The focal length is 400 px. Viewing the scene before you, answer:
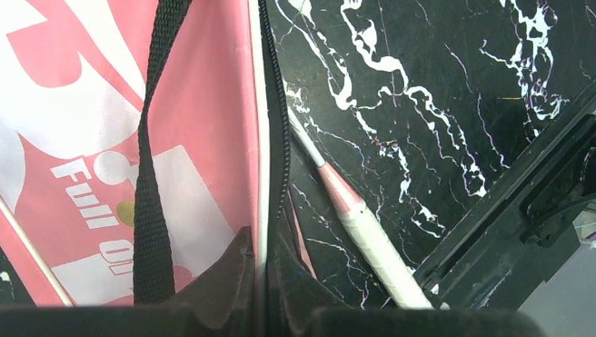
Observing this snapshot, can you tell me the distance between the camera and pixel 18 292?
0.236 meters

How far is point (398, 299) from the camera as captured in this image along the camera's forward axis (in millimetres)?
358

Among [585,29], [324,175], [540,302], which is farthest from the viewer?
[540,302]

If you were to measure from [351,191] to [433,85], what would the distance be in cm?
11.9

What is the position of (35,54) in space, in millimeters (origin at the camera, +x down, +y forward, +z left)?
(-63, 206, 143)

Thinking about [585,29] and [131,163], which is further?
[585,29]

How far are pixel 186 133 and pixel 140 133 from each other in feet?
0.156

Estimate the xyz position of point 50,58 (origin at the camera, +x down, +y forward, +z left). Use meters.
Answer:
(-0.061, 0.209, 0.136)

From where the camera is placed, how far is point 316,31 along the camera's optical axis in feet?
0.962

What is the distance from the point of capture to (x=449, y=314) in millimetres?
34

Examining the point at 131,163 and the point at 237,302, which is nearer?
the point at 237,302

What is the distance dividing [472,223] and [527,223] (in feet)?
0.265

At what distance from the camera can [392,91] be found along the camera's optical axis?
0.331 m

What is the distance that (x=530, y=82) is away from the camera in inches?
15.63

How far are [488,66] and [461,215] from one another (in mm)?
139

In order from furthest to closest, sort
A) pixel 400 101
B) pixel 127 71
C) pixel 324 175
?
pixel 400 101 > pixel 324 175 > pixel 127 71

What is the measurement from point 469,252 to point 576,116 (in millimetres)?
184

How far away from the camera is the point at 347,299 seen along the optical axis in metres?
0.352

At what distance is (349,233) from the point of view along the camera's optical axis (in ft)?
1.093

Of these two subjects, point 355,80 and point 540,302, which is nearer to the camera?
point 355,80

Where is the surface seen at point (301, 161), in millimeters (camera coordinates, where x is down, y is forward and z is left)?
(-5, 307, -2)

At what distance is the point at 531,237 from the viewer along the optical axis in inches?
17.12

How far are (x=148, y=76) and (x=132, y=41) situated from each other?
0.082ft
